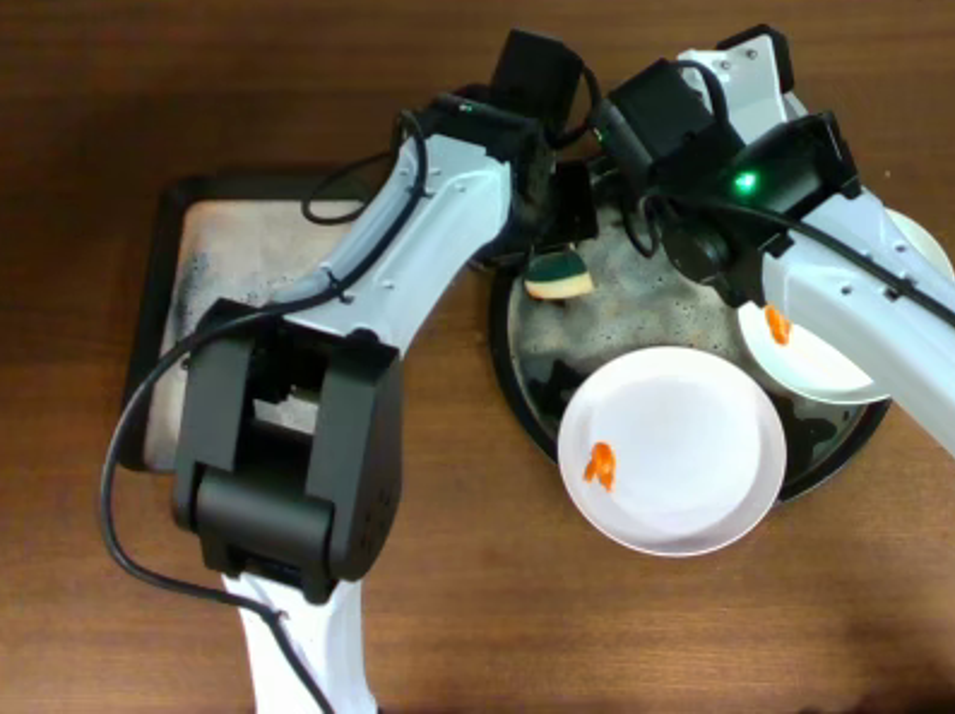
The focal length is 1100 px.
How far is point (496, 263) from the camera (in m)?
0.85
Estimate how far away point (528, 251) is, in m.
0.84
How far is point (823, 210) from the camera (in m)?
0.53
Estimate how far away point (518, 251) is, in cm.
84.0
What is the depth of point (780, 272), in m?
0.52
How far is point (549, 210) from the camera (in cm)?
79.7
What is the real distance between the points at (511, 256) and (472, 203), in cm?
22.9
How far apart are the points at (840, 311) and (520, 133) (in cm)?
24.7
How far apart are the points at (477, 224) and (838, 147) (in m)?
0.23
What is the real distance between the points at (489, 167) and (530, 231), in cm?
17.2
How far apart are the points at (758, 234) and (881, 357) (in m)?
0.08
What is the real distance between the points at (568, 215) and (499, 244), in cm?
5.8
